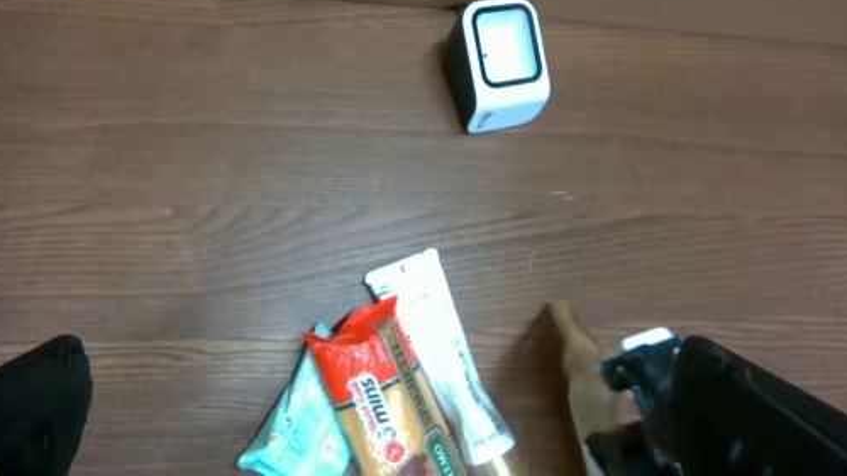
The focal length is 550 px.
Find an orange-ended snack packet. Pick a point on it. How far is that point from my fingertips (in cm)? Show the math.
Where the fingertips would meet: at (367, 367), depth ≈ 9.5 cm
Orange-ended snack packet: at (390, 415), depth ≈ 45.2 cm
Ahead = object depth - fingertip depth = 45.2 - 9.5 = 35.7 cm
Right of the fingertips ≈ 1.5 cm
Down from the fingertips ≈ 16.7 cm
Total distance = sqrt(ahead^2 + right^2 + down^2) = sqrt(35.7^2 + 1.5^2 + 16.7^2) = 39.4 cm
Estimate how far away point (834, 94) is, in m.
0.761
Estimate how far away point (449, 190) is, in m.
0.590
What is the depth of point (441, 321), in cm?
52.0
